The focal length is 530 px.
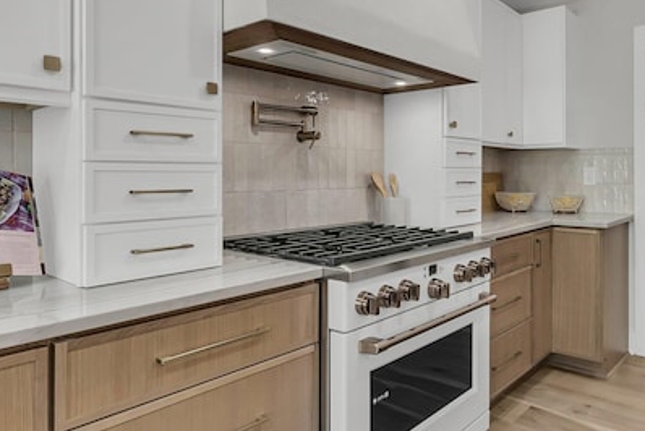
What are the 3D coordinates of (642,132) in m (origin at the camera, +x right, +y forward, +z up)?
(2.03, 3.13, 0.53)

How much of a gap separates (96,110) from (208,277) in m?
0.52

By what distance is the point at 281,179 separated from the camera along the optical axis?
229 centimetres

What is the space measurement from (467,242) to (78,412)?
1.48 m

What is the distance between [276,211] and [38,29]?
115 centimetres

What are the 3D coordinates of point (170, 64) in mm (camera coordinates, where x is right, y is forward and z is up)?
(-420, 1520, 429)

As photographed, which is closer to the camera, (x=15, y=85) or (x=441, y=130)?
(x=15, y=85)

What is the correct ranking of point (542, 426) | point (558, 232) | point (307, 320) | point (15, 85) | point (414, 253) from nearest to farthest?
point (15, 85)
point (307, 320)
point (414, 253)
point (542, 426)
point (558, 232)

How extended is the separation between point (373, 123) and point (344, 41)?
3.29ft

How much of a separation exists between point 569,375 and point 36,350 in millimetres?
2829

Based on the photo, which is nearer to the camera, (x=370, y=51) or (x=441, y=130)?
(x=370, y=51)

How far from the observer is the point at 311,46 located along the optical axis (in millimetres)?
1729

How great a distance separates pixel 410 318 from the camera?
182cm

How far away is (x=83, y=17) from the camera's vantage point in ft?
4.46

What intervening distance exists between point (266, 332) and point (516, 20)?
9.13 ft

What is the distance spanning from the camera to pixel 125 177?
146 cm

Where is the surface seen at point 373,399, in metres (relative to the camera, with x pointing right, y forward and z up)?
(0.17, 1.69, -0.57)

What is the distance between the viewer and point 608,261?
2.93 m

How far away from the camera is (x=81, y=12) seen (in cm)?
136

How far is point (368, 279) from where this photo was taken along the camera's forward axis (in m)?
1.64

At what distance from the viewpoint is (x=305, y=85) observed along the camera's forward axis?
236 cm

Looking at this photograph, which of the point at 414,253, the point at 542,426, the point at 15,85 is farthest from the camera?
the point at 542,426

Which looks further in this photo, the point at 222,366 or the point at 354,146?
the point at 354,146
